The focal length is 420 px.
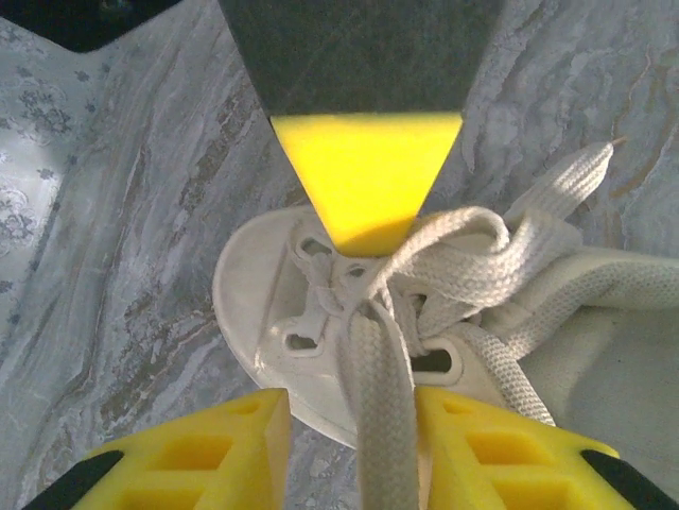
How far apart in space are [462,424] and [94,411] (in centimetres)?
30.2

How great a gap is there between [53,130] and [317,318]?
0.42 meters

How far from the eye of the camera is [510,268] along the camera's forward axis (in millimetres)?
95

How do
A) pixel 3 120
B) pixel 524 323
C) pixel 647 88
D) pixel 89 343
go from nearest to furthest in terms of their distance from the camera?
pixel 524 323 → pixel 647 88 → pixel 89 343 → pixel 3 120

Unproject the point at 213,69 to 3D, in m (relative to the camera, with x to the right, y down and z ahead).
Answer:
(-0.109, -0.155, 0.346)

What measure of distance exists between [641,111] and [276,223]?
16.2cm

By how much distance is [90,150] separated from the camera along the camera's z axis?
16.32 inches

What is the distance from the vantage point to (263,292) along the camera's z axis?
17.8 cm

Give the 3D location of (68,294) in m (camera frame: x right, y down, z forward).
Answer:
(-0.236, 0.033, 0.352)

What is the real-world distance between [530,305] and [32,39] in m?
0.52

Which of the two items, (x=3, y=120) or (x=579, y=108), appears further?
(x=3, y=120)

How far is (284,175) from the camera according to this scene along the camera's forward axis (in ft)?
0.87

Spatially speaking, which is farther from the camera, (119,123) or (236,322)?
(119,123)

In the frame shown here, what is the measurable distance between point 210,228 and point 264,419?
0.23 m

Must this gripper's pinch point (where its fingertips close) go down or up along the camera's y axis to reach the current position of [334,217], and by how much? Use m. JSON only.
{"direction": "up", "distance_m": 0.043}

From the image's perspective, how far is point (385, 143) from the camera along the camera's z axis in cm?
7.7

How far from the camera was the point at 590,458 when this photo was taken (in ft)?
0.20

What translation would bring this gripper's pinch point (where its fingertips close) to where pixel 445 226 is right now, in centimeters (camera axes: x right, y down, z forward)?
(2.1, -4.1, 0.1)

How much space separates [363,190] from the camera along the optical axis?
85 millimetres

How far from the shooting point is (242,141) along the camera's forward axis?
0.976 feet

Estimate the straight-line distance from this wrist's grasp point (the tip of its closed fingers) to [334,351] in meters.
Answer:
0.06

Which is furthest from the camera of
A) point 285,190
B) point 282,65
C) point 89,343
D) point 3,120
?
point 3,120

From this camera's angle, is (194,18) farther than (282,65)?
Yes

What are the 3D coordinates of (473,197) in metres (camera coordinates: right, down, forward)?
(0.062, -0.028, 0.198)

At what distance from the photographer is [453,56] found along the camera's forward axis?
2.80 inches

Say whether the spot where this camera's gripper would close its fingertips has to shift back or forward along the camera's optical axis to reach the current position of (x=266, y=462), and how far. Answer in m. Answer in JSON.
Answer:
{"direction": "back", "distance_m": 0.020}

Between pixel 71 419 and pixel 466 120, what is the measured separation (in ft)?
1.09
